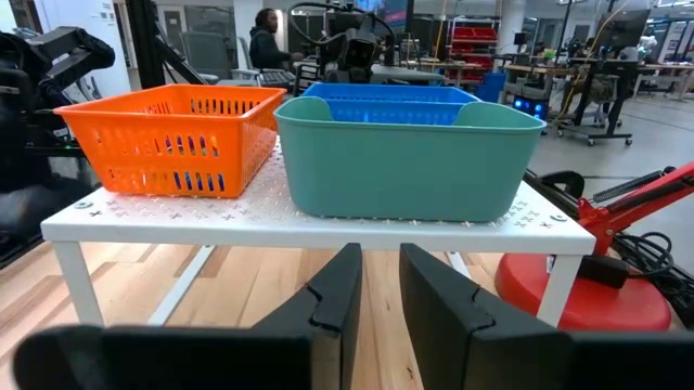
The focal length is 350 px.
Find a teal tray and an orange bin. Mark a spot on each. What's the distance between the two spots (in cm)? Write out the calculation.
Teal tray: at (406, 171), depth ≈ 19.5 cm
Orange bin: at (177, 140), depth ≈ 21.3 cm
Difference across the image ≈ 13.7 cm
Depth difference = 21.3 − 19.5 = 1.8 cm
Total distance = √(difference across the image² + depth difference²) = √(13.7² + 1.8²) = 13.8 cm
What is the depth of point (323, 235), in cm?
20.3
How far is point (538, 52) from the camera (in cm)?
486.3
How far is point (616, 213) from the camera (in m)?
0.34
